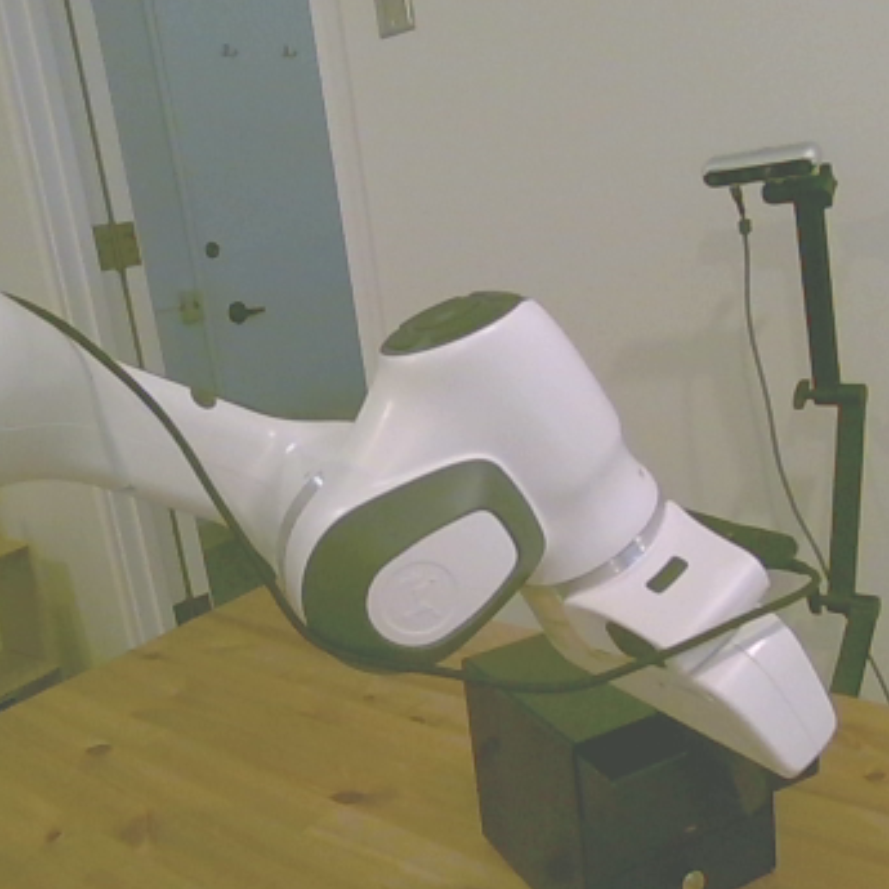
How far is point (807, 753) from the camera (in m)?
0.464
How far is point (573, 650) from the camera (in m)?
0.604
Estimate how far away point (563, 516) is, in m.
0.462
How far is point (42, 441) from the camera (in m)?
0.441
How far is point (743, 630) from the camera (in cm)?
46.0
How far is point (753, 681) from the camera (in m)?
0.451
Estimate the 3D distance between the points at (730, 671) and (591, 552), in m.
0.080
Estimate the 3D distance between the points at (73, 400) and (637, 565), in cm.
26.8
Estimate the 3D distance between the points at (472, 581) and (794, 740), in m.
0.166
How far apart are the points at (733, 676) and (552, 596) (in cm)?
9.0
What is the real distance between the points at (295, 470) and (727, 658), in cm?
22.3
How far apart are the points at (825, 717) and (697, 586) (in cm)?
8.7
